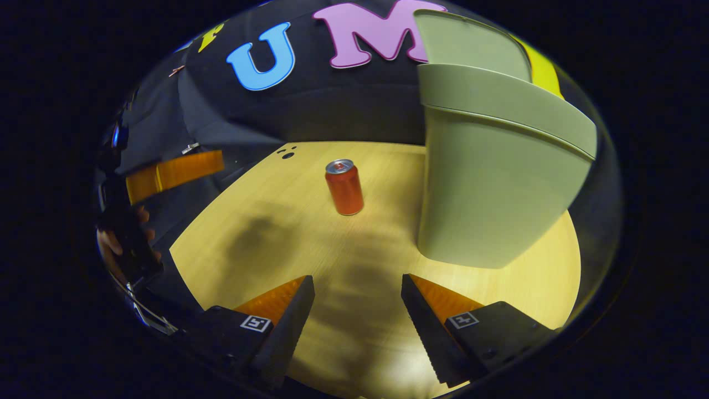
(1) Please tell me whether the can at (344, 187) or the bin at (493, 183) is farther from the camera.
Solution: the can
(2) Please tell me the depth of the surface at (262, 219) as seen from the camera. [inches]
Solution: approximately 16.0 in
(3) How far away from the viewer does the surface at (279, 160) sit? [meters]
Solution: approximately 0.675 m
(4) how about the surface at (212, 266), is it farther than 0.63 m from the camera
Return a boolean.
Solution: false
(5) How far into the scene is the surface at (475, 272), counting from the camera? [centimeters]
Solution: approximately 21.2 cm
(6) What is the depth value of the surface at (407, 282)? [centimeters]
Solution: approximately 12.7 cm
